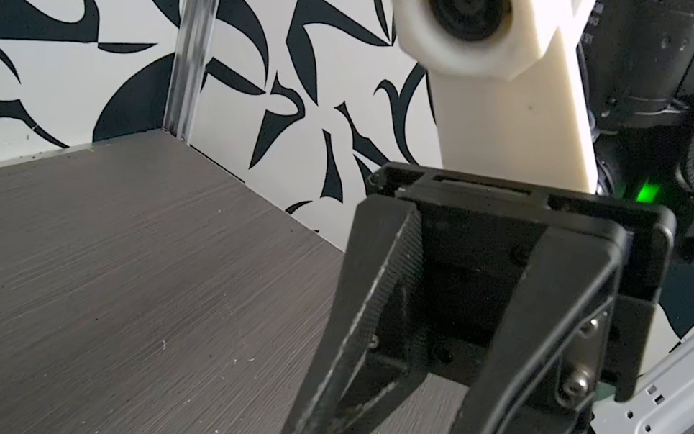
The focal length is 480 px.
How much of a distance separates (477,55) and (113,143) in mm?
791

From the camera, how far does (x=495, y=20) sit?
106mm

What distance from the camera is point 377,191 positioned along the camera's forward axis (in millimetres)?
165

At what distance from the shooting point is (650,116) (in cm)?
18.8

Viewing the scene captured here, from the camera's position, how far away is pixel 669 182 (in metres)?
0.203

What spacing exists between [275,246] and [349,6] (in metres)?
0.347

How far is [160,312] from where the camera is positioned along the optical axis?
56.5cm

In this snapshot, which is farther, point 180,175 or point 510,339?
point 180,175

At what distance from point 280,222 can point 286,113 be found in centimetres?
17.8

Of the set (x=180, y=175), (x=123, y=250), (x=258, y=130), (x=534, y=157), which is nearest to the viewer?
(x=534, y=157)

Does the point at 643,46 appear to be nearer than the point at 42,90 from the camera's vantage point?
Yes

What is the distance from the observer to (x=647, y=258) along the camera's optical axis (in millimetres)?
127

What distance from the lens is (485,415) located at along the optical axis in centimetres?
10.2

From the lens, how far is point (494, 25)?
0.107 metres

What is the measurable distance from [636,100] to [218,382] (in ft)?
1.514

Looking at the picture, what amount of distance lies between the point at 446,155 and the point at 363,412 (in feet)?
0.273

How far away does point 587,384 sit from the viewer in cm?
13.0

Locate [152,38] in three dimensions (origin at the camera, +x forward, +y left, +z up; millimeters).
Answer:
(828, 288, 249)

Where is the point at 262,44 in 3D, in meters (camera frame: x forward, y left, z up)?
(0.839, 0.128, 0.253)

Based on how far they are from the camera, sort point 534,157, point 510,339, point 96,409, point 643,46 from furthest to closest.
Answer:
point 96,409
point 643,46
point 534,157
point 510,339

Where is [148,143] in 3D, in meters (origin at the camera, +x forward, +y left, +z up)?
(0.841, 0.306, 0.103)

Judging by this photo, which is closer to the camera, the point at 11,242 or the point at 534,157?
the point at 534,157

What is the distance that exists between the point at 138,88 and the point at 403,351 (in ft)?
2.639
